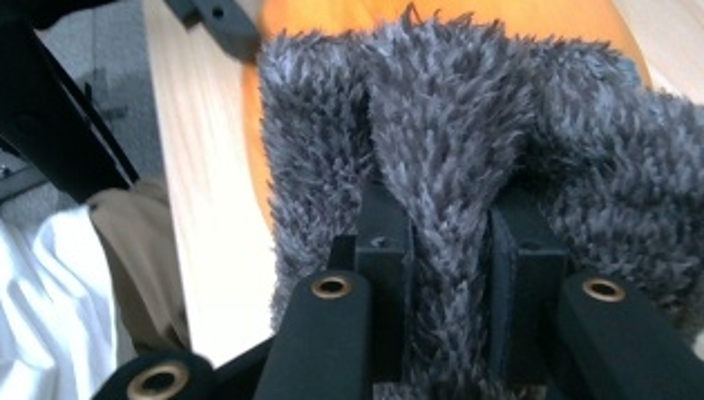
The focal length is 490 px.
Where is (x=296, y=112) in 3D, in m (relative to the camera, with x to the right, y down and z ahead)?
(-0.009, -0.015, 0.083)

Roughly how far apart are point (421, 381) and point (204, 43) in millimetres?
270

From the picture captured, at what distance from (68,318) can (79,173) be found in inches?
9.97

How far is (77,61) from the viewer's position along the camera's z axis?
154.0cm

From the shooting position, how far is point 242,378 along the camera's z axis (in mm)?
66

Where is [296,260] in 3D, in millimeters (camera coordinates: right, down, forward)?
(-11, 12, 96)

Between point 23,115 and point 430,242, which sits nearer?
point 430,242

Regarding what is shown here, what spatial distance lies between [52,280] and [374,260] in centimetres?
31.4

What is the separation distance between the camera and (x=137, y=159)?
49.88 inches

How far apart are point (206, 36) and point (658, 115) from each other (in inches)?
10.98

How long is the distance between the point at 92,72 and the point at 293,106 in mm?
1645

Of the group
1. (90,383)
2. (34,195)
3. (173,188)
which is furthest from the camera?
(34,195)

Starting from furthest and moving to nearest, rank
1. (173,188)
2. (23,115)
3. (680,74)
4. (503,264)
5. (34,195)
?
(34,195), (23,115), (173,188), (680,74), (503,264)

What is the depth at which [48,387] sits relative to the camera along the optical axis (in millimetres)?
271

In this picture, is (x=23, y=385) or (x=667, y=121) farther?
(x=23, y=385)

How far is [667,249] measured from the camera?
7.7cm

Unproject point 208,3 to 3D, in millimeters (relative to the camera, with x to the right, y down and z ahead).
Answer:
(-36, -50, 124)

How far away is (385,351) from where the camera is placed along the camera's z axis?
7.3 centimetres

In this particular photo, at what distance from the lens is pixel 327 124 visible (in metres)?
0.08

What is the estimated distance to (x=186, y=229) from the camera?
0.764ft

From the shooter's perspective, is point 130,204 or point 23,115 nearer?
point 130,204

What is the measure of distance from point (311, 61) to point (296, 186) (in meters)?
0.02

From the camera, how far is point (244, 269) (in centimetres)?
21.4
